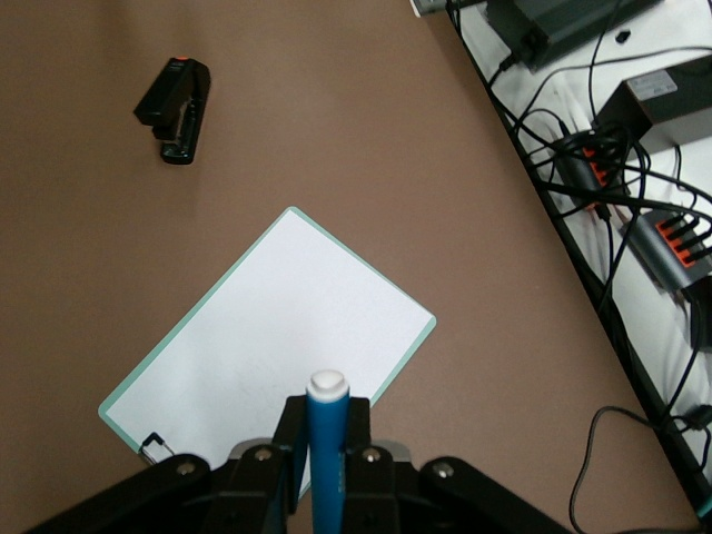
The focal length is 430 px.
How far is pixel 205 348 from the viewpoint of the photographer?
1.539 ft

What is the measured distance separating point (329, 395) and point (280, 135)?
0.469 meters

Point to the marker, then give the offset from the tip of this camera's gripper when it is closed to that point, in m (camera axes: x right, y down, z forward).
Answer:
(327,445), offset (0.000, 0.000, -0.018)

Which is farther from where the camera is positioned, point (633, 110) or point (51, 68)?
point (51, 68)

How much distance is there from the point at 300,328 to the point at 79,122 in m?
0.400

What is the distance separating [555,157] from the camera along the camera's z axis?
1.705ft

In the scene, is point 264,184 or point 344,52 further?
point 344,52

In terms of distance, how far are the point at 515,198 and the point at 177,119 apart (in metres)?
0.418

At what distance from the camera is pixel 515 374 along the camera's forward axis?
0.468 meters

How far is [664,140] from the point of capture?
52.3 centimetres

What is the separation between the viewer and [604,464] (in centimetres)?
44.3

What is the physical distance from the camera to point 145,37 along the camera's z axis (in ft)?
1.951

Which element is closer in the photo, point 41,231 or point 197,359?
point 197,359

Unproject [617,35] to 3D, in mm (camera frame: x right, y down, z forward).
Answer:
(371, -335, 609)

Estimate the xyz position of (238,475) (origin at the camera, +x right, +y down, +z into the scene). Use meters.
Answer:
(-0.030, 0.052, 0.107)

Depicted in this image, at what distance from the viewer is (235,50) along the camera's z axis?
0.590 m

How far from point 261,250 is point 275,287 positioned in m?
0.048

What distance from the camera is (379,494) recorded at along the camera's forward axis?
95mm
